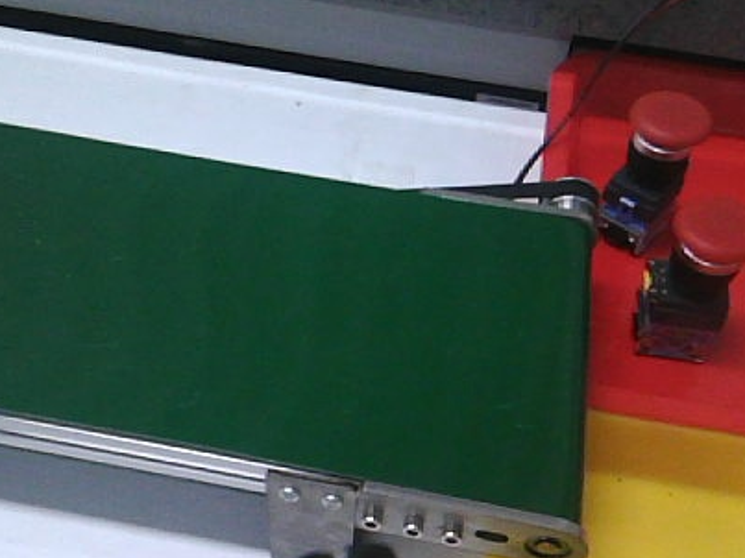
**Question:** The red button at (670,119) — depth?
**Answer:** approximately 43.0 centimetres

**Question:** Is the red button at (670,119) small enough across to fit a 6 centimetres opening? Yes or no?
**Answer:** yes

